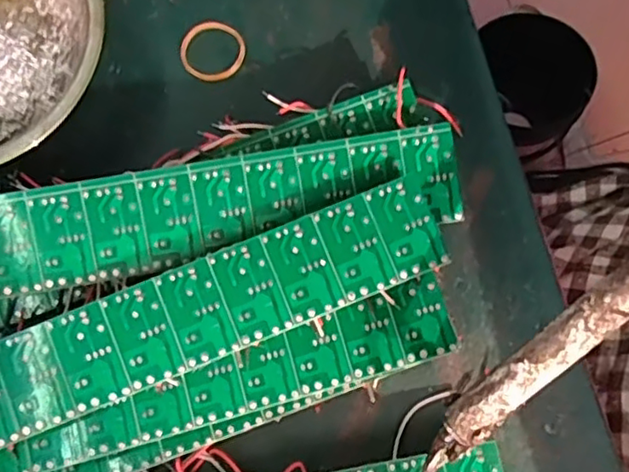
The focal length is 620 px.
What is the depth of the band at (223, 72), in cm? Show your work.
Endpoints: (179, 51), (246, 51)
Real span ≈ 3.3 cm
Apparent span = 246 - 179 = 67 px
Depth = focal length * real span / apparent span = 620 * 3.3 / 67 = 30.5 cm
